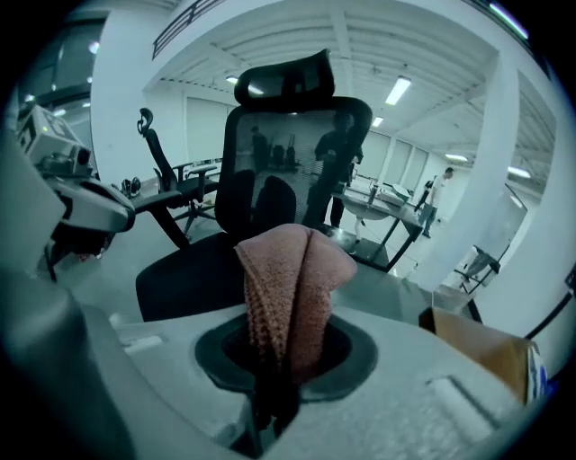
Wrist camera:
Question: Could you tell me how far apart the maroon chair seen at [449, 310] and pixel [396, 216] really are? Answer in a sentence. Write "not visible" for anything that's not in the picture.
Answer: not visible

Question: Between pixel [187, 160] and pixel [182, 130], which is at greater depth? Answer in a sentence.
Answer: Pixel [187, 160] is the more distant one.

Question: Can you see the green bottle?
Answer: no

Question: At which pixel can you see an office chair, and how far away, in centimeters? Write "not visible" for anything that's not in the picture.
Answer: [271, 198], 40.1 cm

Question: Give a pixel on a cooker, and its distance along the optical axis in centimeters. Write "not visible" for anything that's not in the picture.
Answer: not visible

